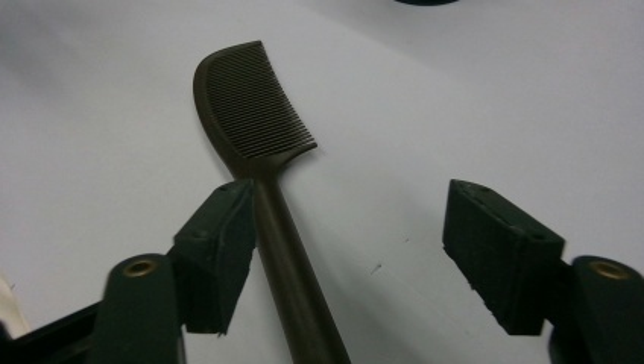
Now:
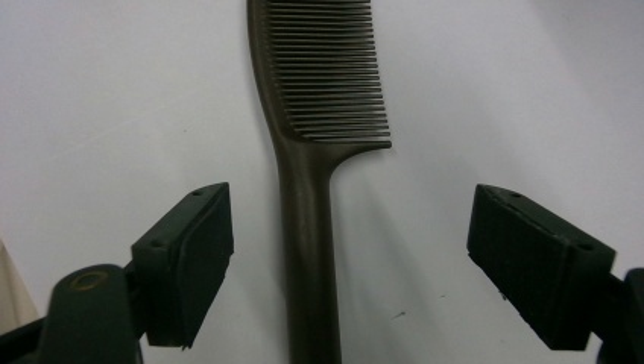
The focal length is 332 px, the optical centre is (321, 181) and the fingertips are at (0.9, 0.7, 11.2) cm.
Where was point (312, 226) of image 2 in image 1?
[271, 217]
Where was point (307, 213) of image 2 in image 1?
[264, 208]
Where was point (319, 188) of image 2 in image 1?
[270, 188]
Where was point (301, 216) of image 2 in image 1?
[259, 212]
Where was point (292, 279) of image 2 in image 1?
[267, 263]
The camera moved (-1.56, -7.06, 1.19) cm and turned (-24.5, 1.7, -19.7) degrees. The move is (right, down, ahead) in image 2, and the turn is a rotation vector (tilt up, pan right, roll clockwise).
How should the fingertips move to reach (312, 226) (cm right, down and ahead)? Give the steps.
Same point in image 1: (271, 217)
Lens distortion: small
Without the rotation = (271, 217) rotated by (24.5, -1.7, 19.7) degrees = (273, 51)
Parallax in y = 51 - 226 = -175 px
Pixels from centre = 51 - 181 = -130 px
Depth = (focal length * move down - pixels from centre * move ahead) / parallax = (332 * (-7.06) - (-130) * 1.19) / (-175) = (-2343.92 - (-154.7)) / (-175) = -2189.22 / (-175) = 12.5 cm
Right of the camera = (x - centre x) * depth / focal length = (312 - 321) * 12.5 / 332 = -0.3 cm
Down from the camera = (y - centre y) * depth / focal length = (226 - 181) * 12.5 / 332 = 1.7 cm
Offset = (right, down, depth) - fingertips = (-0.3, 1.7, 12.5) - (0.9, 0.7, 11.2) = (-1.2, 1.0, 1.3) cm
Would closing now pinch that exact spot? maybe
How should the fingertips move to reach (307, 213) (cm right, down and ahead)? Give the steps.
Same point in image 1: (264, 208)
Lens distortion: small
Without the rotation = (264, 208) rotated by (24.5, -1.7, 19.7) degrees = (269, 39)
Parallax in y = 39 - 213 = -174 px
Pixels from centre = 39 - 181 = -142 px
Depth = (focal length * move down - pixels from centre * move ahead) / parallax = (332 * (-7.06) - (-142) * 1.19) / (-174) = (-2343.92 - (-168.98)) / (-174) = -2174.94 / (-174) = 12.5 cm
Right of the camera = (x - centre x) * depth / focal length = (307 - 321) * 12.5 / 332 = -0.5 cm
Down from the camera = (y - centre y) * depth / focal length = (213 - 181) * 12.5 / 332 = 1.2 cm
Offset = (right, down, depth) - fingertips = (-0.5, 1.2, 12.5) - (0.9, 0.7, 11.2) = (-1.4, 0.5, 1.3) cm
Would closing now pinch that exact spot? maybe
